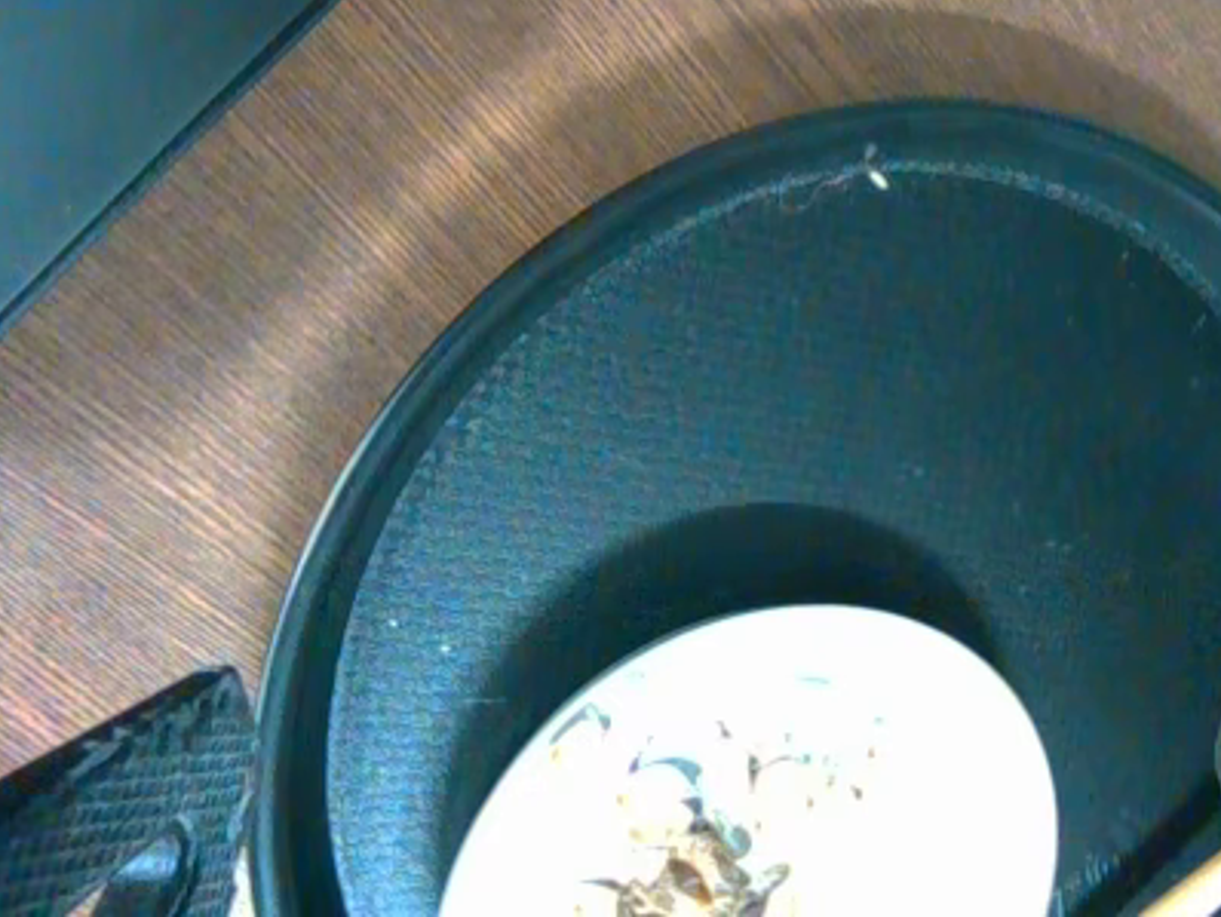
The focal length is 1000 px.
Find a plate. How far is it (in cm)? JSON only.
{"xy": [777, 765], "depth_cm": 28.8}
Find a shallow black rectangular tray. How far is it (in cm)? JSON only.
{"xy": [13, 62], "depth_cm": 20.9}
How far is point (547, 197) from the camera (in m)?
0.252
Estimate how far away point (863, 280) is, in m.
0.282
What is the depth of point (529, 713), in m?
0.272
